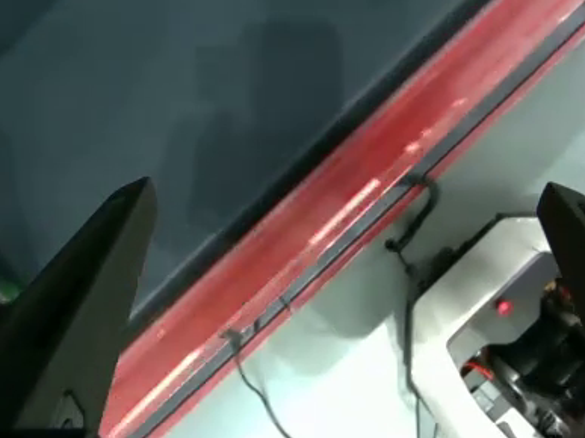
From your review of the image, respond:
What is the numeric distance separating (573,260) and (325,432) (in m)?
1.148

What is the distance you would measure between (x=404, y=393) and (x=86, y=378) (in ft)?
3.790

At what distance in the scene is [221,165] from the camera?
22.5cm

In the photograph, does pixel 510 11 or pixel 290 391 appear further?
pixel 290 391

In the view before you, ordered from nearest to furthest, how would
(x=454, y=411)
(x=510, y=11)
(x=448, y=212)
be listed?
1. (x=510, y=11)
2. (x=454, y=411)
3. (x=448, y=212)

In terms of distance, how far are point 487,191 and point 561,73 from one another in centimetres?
31.4

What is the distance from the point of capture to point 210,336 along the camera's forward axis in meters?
0.250

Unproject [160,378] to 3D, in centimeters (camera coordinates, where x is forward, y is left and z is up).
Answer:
(25.0, 6.5, -8.0)

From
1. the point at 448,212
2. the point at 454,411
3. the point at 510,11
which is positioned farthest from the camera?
the point at 448,212

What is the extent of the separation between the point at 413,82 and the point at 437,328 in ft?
2.569

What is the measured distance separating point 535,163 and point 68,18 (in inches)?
42.75

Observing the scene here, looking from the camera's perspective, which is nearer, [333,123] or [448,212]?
[333,123]

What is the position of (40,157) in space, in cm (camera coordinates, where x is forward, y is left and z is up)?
(24.0, 11.9, 2.9)

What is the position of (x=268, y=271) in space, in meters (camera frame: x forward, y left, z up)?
(0.239, 0.011, -0.025)

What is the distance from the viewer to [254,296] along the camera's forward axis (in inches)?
9.72

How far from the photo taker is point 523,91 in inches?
41.97

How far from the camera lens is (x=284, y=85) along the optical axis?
222 millimetres

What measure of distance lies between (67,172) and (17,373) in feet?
0.593

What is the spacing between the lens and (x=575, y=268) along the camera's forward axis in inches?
4.27

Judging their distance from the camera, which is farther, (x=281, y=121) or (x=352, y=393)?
(x=352, y=393)

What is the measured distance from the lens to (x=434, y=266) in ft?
3.538

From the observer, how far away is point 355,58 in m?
0.217

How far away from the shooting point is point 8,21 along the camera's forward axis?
0.809ft
